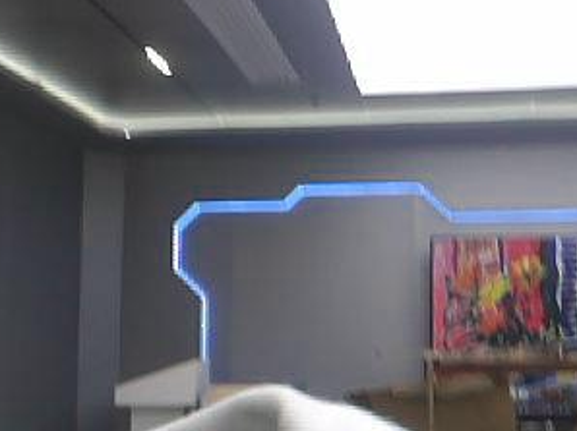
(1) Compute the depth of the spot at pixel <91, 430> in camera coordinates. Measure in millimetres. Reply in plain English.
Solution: The distance from the camera to the spot at pixel <91, 430> is 5711 millimetres.
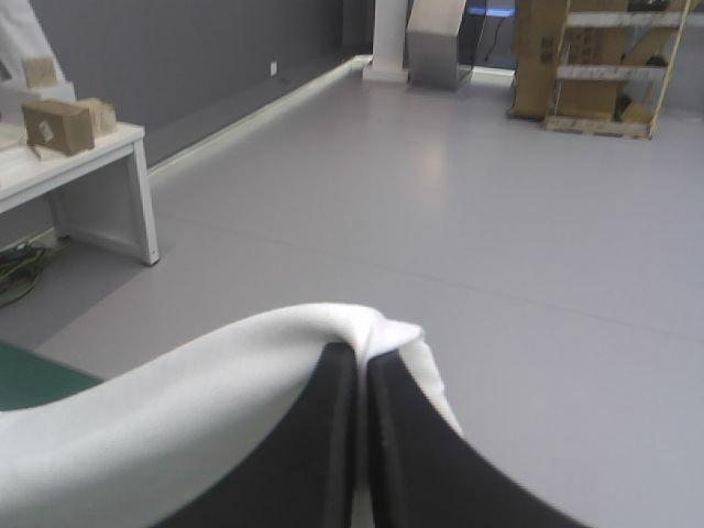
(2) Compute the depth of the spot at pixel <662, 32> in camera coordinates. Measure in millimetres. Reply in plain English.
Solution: The distance from the camera to the spot at pixel <662, 32> is 3686 millimetres.
